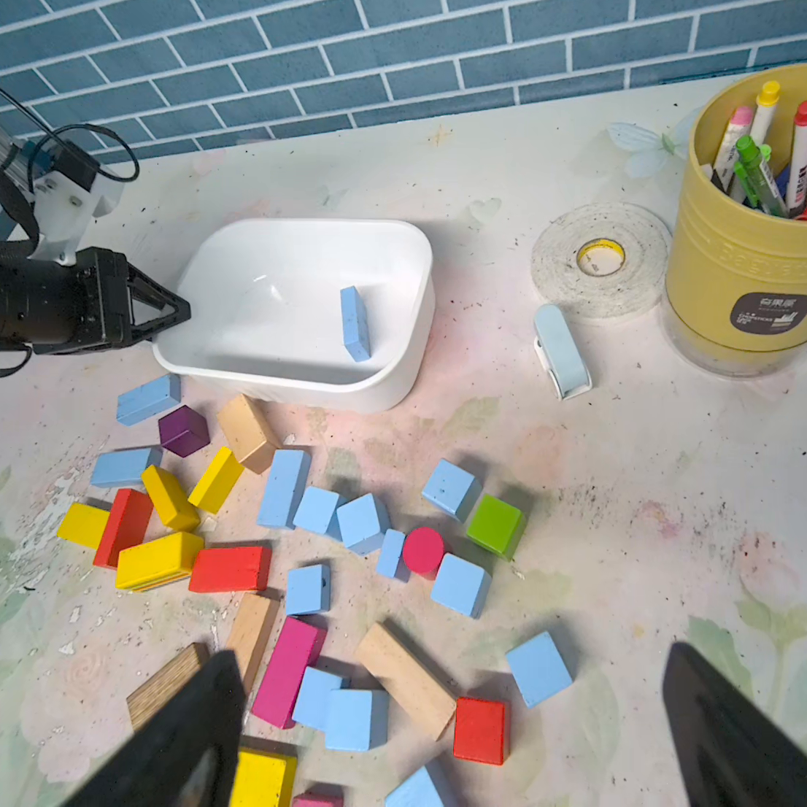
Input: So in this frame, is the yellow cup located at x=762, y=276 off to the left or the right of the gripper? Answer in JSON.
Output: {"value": "right"}
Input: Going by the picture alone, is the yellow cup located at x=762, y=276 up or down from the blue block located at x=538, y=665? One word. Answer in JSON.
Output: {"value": "up"}
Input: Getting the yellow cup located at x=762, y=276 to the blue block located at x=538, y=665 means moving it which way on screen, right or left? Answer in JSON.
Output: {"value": "left"}
